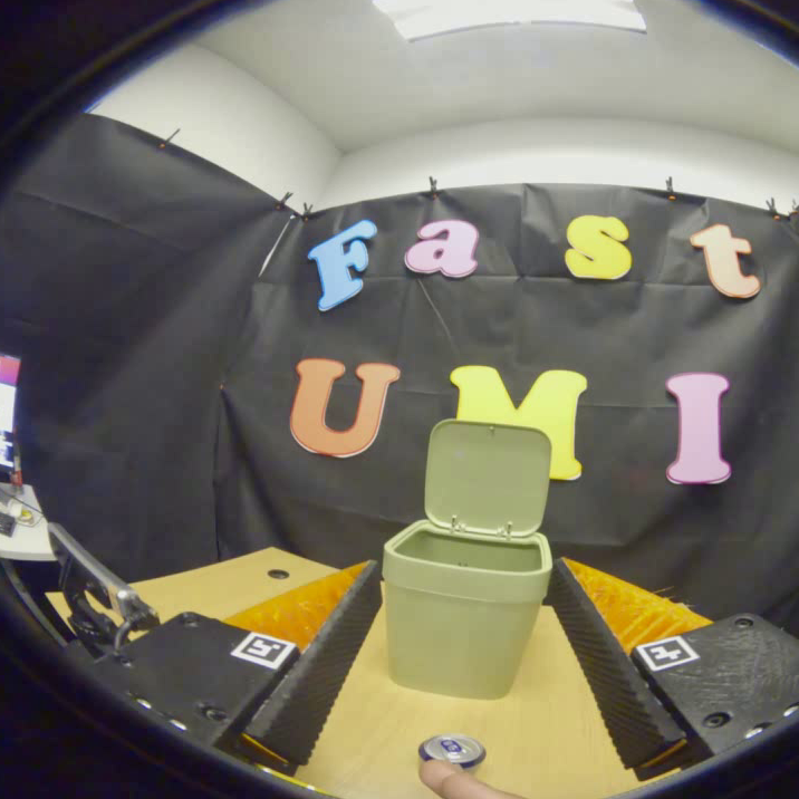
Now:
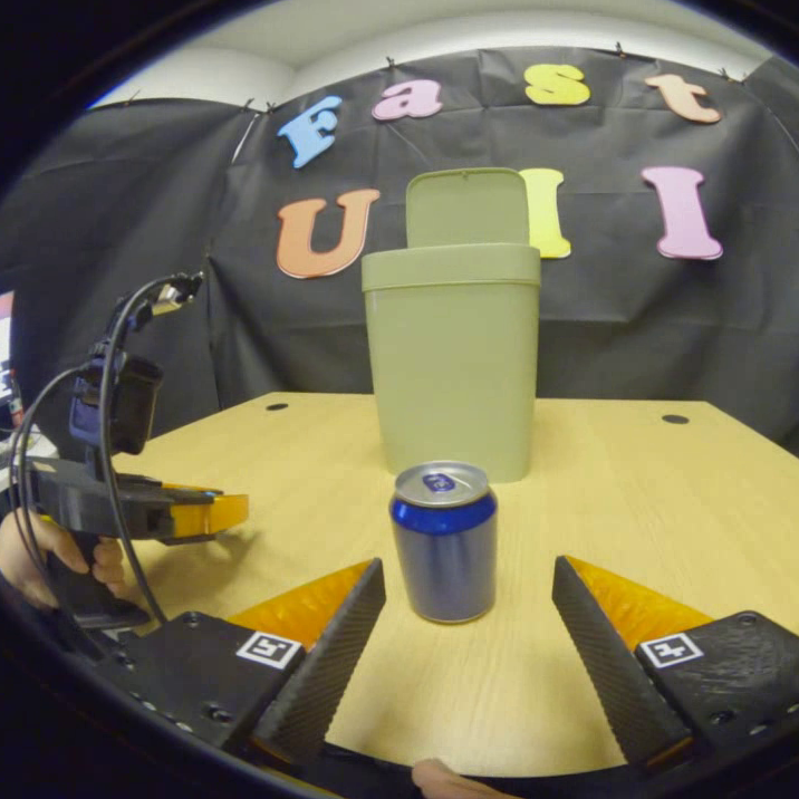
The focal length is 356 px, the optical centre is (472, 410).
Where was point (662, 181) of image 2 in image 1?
[686, 392]
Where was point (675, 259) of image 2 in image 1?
[682, 485]
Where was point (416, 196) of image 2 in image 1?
[440, 444]
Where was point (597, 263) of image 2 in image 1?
[605, 488]
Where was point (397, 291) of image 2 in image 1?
[419, 594]
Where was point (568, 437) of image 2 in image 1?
[550, 658]
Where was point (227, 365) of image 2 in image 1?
[228, 503]
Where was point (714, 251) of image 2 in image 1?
[722, 474]
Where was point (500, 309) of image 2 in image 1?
[503, 625]
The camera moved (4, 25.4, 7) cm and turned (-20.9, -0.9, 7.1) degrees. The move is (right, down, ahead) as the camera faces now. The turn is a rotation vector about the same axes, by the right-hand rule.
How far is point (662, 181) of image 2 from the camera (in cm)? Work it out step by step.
In image 1: (686, 392)
Lens distortion: too large to triangulate
Depth ≈ 58.8 cm
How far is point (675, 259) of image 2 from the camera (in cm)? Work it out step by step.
In image 1: (682, 485)
Lens distortion: too large to triangulate
Depth ≈ 64.6 cm
